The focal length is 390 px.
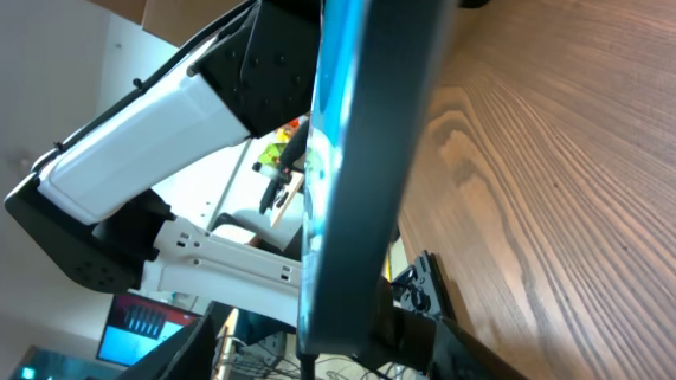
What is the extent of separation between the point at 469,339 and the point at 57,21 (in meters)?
2.953

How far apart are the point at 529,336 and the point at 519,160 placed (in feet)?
0.726

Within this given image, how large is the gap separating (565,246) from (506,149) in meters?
0.182

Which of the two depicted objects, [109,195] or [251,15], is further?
[109,195]

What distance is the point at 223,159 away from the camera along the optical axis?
2866mm

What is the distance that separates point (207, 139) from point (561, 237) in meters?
0.354

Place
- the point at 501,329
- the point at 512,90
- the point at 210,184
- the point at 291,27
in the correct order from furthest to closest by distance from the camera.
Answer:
the point at 210,184 → the point at 512,90 → the point at 501,329 → the point at 291,27

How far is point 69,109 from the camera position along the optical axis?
2.497 metres

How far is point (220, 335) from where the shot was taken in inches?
63.57

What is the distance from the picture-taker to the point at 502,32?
66.5 centimetres

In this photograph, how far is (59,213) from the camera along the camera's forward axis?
299 millimetres

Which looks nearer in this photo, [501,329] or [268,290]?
[268,290]

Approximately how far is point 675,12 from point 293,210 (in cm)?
282.9

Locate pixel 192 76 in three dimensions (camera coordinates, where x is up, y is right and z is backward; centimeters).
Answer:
(6.6, -8.4, -21.9)

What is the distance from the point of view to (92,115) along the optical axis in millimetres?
2533

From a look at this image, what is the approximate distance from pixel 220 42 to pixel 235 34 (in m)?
0.012

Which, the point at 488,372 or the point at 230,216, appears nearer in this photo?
the point at 488,372

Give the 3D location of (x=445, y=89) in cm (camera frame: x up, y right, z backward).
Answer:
(20.0, 21.3, -77.3)

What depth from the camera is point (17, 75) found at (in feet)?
7.758

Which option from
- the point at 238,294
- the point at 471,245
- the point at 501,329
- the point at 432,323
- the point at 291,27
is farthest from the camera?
the point at 471,245

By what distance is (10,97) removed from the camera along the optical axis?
7.951 feet

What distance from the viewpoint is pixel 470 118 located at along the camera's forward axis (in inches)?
25.38

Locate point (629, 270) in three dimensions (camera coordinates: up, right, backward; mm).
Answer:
(-67, 242, -324)
